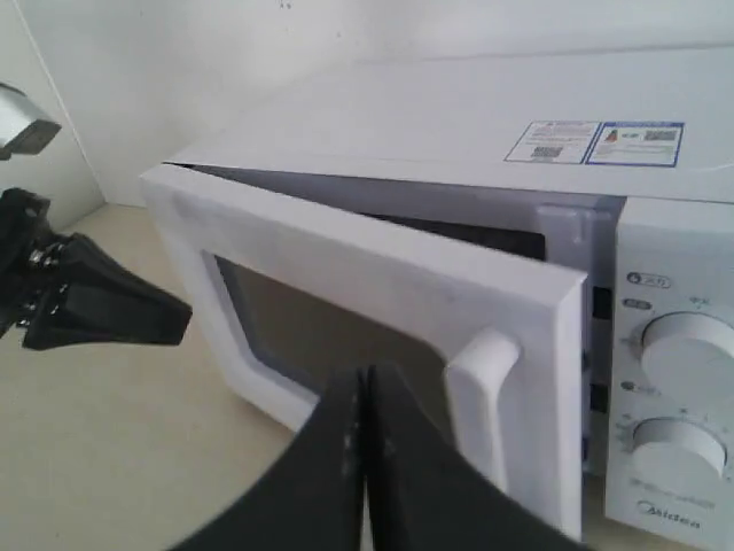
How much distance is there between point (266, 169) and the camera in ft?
1.349

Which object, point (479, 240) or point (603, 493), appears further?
point (603, 493)

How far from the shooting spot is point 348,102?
0.520 metres

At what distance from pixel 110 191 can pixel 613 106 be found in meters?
0.997

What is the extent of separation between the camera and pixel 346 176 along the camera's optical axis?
37.3cm

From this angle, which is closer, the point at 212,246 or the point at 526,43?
the point at 212,246

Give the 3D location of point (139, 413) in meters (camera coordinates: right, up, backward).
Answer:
(-0.236, -0.170, -0.595)

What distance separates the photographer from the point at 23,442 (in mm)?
591

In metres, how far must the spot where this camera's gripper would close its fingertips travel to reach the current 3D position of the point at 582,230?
0.218

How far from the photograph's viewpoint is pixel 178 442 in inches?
21.66

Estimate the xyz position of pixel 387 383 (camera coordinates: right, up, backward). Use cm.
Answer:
(0.4, -2.5, -10.7)

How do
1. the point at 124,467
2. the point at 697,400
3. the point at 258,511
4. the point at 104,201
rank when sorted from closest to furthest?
the point at 258,511 < the point at 697,400 < the point at 124,467 < the point at 104,201

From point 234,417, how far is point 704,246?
0.451 m

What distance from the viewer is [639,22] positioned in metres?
0.493

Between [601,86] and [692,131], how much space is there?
0.110 m

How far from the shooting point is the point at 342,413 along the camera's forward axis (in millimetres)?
93

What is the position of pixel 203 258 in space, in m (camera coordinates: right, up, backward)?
(-0.132, -0.006, -0.463)

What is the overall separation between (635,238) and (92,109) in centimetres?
97.7

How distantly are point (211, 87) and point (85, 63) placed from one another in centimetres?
27.2

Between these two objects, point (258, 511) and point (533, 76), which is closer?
point (258, 511)

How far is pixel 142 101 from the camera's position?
2.992 ft

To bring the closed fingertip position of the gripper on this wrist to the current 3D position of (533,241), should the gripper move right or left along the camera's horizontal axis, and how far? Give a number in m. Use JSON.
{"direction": "right", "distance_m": 0.097}

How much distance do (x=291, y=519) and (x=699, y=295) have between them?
0.260m

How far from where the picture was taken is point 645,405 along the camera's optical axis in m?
0.318

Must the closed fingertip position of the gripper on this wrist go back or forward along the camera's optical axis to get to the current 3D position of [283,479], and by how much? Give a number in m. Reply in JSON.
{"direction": "back", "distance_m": 0.046}

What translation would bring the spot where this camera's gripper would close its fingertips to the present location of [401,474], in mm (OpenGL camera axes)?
(6, 2, 44)

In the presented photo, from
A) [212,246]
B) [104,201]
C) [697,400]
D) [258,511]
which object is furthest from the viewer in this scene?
[104,201]
